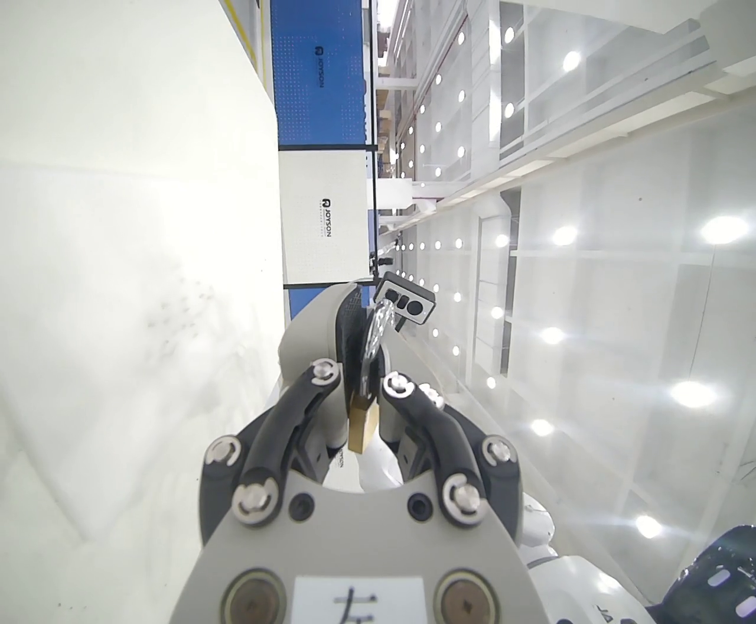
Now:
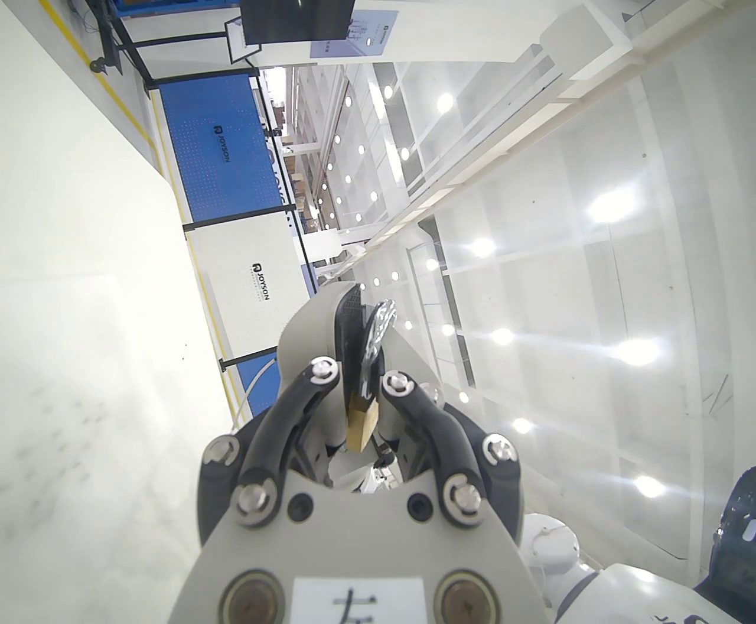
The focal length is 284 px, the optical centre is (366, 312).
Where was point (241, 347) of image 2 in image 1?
[297, 275]
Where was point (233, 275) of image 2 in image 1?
[302, 205]
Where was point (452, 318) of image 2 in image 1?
[505, 303]
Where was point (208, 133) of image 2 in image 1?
[309, 53]
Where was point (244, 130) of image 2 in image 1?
[345, 56]
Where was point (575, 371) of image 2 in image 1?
[618, 392]
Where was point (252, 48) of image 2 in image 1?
out of view
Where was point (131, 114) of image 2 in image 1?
[239, 22]
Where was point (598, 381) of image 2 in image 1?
[638, 409]
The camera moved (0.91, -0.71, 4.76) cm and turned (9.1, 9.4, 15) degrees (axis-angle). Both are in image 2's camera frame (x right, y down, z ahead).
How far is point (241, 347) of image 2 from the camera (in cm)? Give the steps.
Match in image 1: (297, 275)
Lens distortion: small
Corrected for the turn = (297, 275) rotated by (-9.1, -9.4, -15) degrees = (244, 346)
Parallax in x = 244 - 241 = 3 px, too small to triangulate
Depth ~ 284.9 cm
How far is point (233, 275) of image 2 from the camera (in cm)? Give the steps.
Match in image 1: (302, 205)
Lens distortion: small
Corrected for the turn = (302, 205) rotated by (-9.1, -9.4, -15) degrees = (234, 275)
Parallax in x = 234 - 233 = 1 px, too small to triangulate
Depth ~ 277.4 cm
